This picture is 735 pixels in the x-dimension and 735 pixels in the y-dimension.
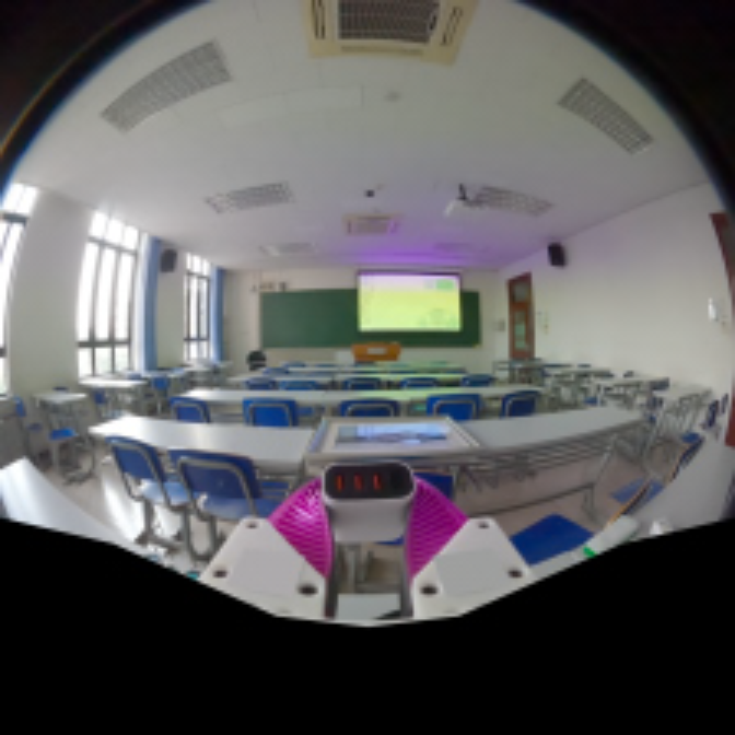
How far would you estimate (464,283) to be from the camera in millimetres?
6802

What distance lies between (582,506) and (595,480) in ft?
1.056

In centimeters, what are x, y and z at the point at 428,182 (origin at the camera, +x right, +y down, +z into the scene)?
(70.9, -216.8, 282.1)

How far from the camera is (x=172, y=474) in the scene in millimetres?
1013

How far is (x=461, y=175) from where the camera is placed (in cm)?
258.4

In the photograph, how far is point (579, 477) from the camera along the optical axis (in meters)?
1.889

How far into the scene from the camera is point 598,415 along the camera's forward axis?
1.227 meters

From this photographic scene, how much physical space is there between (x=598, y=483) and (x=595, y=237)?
3.863 meters

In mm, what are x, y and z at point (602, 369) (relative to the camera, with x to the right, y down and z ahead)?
(3626, 43, 3316)

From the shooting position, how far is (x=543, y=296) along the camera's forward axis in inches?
194.60

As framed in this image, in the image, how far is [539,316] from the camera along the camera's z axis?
5.123m

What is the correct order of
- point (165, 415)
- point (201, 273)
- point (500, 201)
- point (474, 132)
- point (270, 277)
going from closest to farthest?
point (474, 132), point (500, 201), point (165, 415), point (201, 273), point (270, 277)

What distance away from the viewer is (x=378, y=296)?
6579 mm

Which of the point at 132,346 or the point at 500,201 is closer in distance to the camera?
the point at 500,201

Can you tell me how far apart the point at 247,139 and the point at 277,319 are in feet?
16.655

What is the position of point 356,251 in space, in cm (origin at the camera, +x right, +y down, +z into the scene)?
(-24.4, -236.6, 556.7)

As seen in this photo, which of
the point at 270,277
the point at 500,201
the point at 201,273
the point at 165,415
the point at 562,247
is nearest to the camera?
the point at 500,201

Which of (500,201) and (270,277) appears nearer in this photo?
(500,201)

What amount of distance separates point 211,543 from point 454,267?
7.077 metres

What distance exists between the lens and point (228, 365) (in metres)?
5.038

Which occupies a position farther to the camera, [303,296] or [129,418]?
[303,296]

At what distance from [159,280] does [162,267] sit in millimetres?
264

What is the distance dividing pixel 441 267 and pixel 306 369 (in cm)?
453.7
